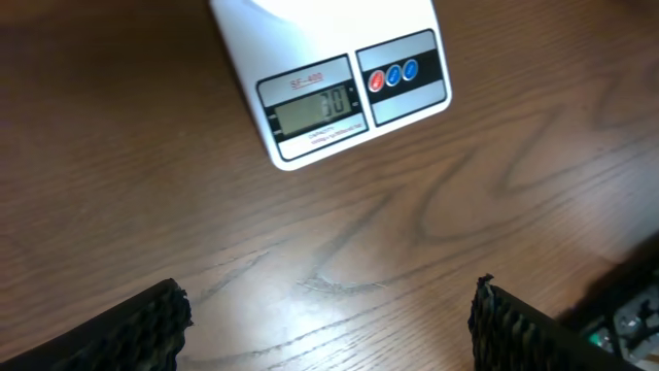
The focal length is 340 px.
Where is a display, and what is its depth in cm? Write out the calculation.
Pixel: (314, 109)
Edge pixels: (279, 122), (348, 99)
Size in pixels = sqrt((348 - 279)**2 + (122 - 99)**2) = 73 px
Actual size ~ 5.1 cm
Distance = focal length * actual size / size in pixels = 340 * 5.1 / 73 = 23.8 cm
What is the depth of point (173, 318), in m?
0.095
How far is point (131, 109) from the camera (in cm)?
20.8
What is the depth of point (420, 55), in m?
0.247
